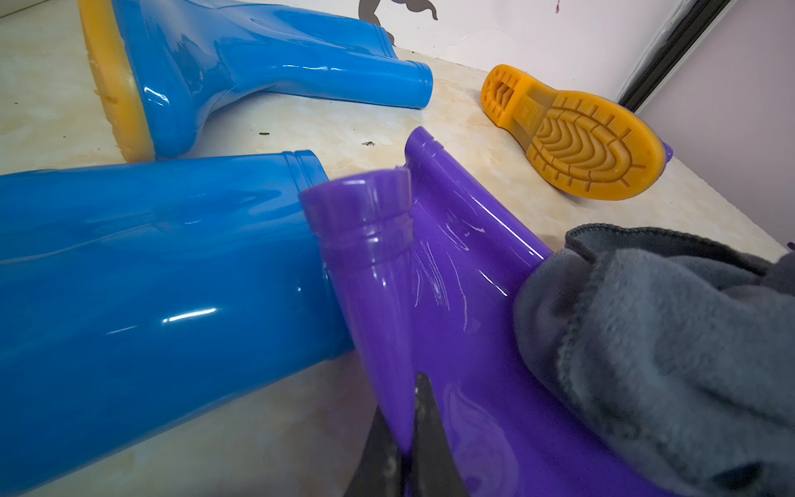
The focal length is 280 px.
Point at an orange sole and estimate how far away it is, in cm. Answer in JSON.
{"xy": [594, 150], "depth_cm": 26.6}
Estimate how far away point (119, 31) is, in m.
0.131
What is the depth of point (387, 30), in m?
0.511
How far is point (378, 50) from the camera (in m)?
0.353
